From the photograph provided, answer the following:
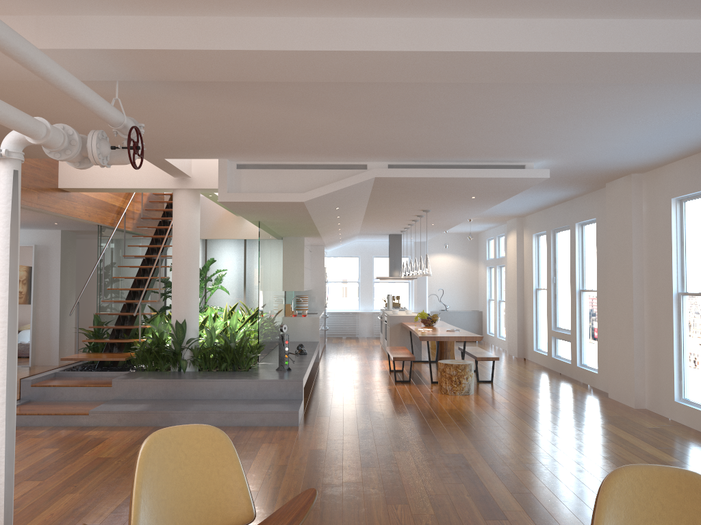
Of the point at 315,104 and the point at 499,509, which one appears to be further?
the point at 315,104

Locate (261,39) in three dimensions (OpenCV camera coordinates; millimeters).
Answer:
(-457, -1140, 3106)

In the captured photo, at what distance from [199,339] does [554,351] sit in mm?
5926

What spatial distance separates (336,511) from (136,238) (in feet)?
25.5

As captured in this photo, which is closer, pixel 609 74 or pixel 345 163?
pixel 609 74

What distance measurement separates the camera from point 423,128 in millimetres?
5001

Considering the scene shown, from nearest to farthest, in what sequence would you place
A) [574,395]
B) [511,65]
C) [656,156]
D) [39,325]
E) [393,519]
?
[511,65] < [393,519] < [656,156] < [574,395] < [39,325]

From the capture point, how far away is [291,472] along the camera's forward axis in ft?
15.1

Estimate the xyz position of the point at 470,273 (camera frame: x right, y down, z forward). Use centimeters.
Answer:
(309, 27, 1563)

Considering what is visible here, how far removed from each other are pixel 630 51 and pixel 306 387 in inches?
245

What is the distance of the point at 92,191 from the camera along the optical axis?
300 inches

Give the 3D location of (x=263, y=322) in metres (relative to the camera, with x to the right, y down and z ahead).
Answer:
(-1.22, 0.84, 8.50)

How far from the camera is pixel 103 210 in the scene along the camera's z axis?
8.69 meters

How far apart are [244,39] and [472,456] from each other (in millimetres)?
3679

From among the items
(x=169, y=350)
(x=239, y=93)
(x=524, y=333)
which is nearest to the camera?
(x=239, y=93)

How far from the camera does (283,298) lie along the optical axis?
11.2 meters

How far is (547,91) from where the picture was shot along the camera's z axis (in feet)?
13.2

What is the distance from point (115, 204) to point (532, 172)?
615 cm

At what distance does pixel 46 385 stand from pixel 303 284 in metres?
5.12

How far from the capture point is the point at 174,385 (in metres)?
6.66

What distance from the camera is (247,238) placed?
458 inches

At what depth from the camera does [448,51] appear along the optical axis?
3.12 m

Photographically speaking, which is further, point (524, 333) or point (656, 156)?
point (524, 333)
